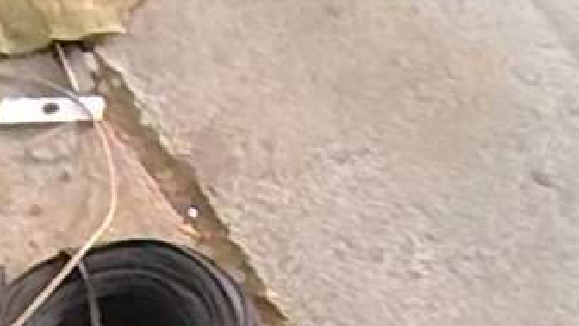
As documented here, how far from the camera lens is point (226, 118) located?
2.011m

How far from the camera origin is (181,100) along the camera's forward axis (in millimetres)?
2023

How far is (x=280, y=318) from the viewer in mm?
1709

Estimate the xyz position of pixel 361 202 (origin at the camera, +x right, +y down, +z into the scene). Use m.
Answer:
(0.122, 0.068, 1.854)

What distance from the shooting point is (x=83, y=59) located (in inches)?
80.75

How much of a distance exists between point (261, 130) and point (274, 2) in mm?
337

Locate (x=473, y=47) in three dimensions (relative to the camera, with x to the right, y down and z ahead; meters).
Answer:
(0.349, -0.220, 2.095)

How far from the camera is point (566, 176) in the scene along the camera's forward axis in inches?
72.83

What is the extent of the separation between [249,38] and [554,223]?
0.690 m

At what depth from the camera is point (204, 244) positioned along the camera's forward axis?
5.941ft

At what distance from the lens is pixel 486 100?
1.978m

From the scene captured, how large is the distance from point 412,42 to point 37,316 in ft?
3.040

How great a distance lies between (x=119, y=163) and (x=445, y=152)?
575mm

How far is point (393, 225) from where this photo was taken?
5.967 ft

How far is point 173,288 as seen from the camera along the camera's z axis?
1.605 metres

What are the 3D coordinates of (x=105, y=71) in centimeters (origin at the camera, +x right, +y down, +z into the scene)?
(-35.0, -17.4, 204.0)
